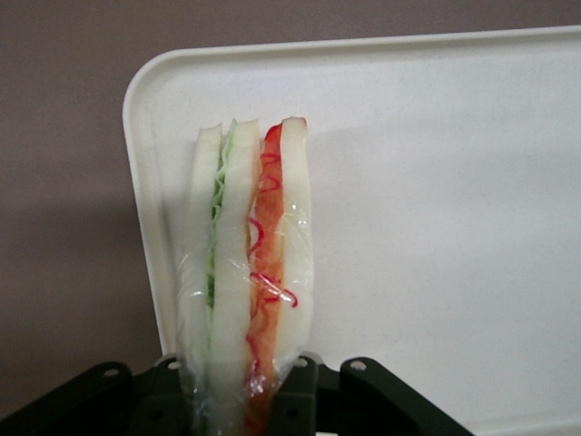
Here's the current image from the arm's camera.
1. need distance the spot at pixel (267, 108) to the wrapped sandwich at (246, 272)
Use cm.
10.4 cm.
2. What's the 3D distance the spot at pixel (111, 141) to the spot at pixel (139, 412) (cm)?
15.2 cm.
3. Please tell me whether the wrapped sandwich at (246, 272) or the spot at pixel (139, 412) is farther from the camera.
The wrapped sandwich at (246, 272).
4. How far off is the spot at pixel (111, 141) from whoever took this picture (cm)?
19.1 cm.
5. Estimate the distance that separates the spot at pixel (323, 168) and the spot at pixel (520, 139). Use cm.
12.0 cm.
6. Check: the spot at pixel (443, 84) nearer than 40 cm to camera?
Yes.
7. So how far away from us is the spot at pixel (267, 108) in this picture (cm)?
19.3 cm.
8. Between the spot at pixel (112, 174) and the spot at pixel (443, 84), what's the distance (cm)?
19.3 cm.
